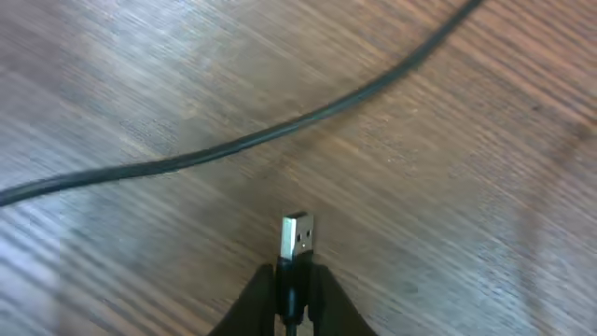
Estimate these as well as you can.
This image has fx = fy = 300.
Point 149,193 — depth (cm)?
approximately 9.9 cm
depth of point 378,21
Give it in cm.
approximately 9.7 cm
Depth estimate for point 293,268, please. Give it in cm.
approximately 9.1 cm
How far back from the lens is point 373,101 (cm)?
approximately 9.8 cm
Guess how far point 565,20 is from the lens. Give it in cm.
approximately 9.7 cm
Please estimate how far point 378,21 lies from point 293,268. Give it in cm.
approximately 8.2 cm
